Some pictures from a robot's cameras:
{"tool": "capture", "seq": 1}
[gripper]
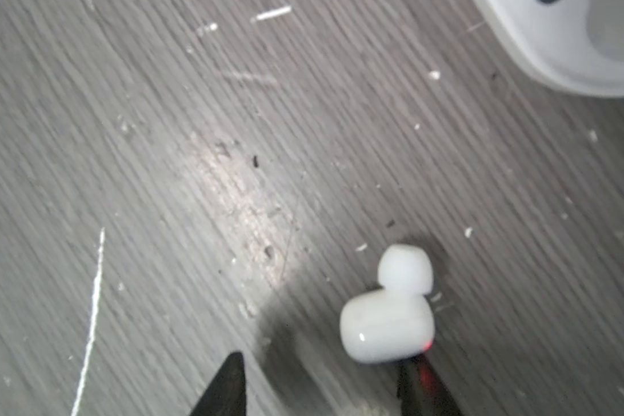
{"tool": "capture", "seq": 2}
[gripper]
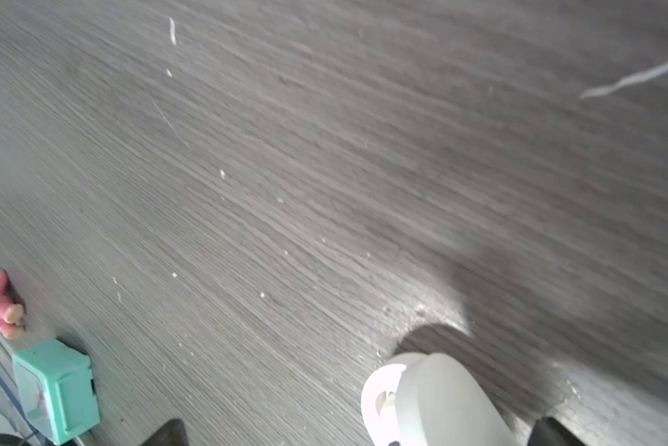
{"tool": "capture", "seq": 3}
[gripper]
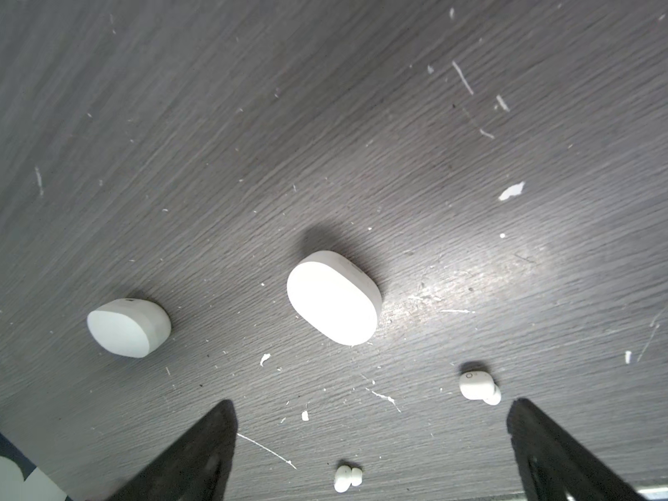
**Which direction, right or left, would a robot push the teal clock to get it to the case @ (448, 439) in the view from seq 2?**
right

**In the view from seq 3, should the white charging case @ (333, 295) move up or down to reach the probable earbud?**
down

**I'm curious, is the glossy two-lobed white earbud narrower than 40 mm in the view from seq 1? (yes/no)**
yes

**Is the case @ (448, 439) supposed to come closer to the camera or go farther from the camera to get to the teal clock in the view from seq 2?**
farther

